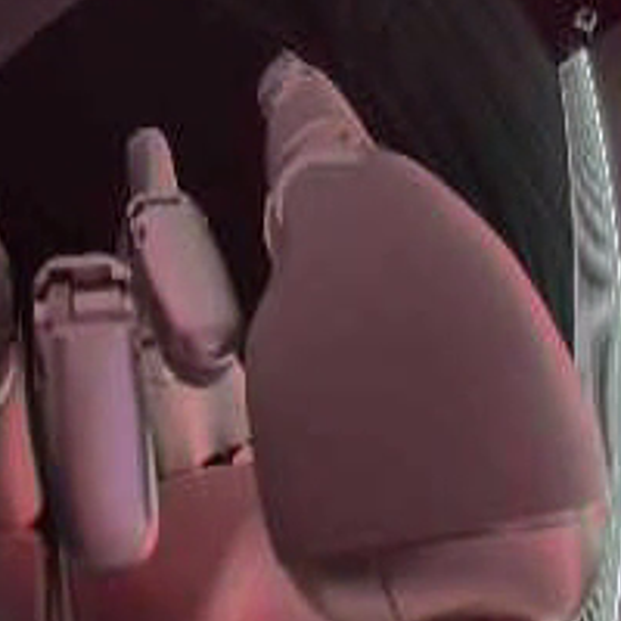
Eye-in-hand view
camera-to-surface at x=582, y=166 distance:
2.05 meters
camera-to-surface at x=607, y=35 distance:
2.19 meters
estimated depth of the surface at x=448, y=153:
1.18 meters
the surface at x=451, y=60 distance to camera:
1.32 meters
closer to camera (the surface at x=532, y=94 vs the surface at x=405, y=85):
the surface at x=405, y=85
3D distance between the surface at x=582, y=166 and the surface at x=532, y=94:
0.48 meters
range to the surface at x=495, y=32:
1.70 meters
